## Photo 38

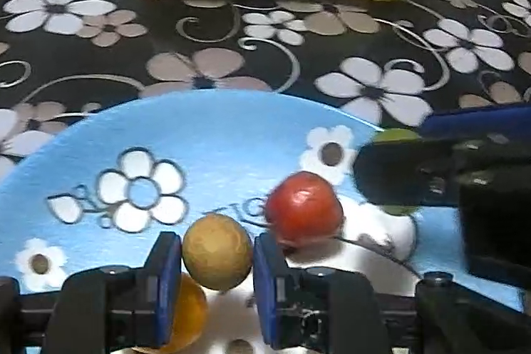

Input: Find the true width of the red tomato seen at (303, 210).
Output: 30 mm
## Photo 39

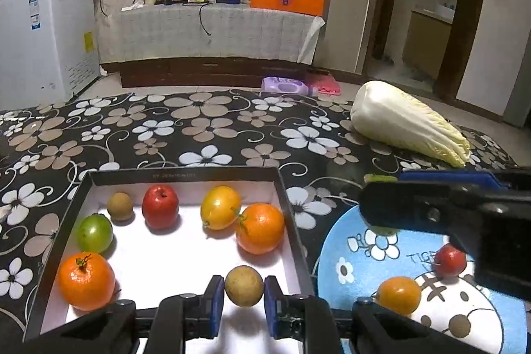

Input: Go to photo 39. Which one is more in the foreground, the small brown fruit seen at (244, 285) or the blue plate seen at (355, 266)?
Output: the small brown fruit
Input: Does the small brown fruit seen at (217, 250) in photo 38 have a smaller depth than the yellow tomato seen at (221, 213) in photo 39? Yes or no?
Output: yes
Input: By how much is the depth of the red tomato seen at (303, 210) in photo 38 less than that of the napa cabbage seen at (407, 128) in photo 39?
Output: 140 mm
